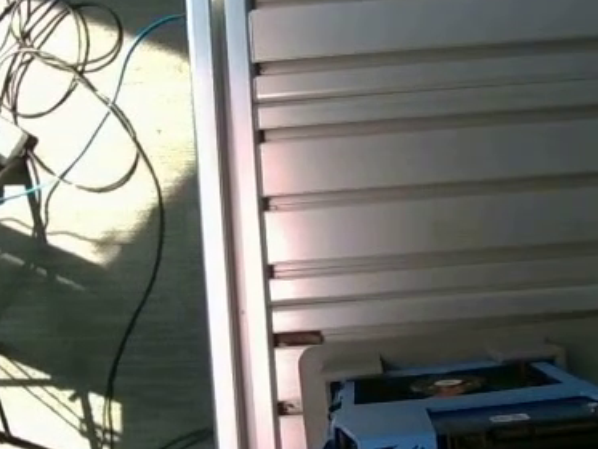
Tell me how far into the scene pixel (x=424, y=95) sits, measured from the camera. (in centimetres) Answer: Approximately 36.8 cm.
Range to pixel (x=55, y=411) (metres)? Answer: It's about 1.234 m away.
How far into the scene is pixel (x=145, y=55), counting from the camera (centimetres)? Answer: Roughly 126.1 cm.
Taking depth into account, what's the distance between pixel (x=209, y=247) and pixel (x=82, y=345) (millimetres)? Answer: Roughly 958 mm.
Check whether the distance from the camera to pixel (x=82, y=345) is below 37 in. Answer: no
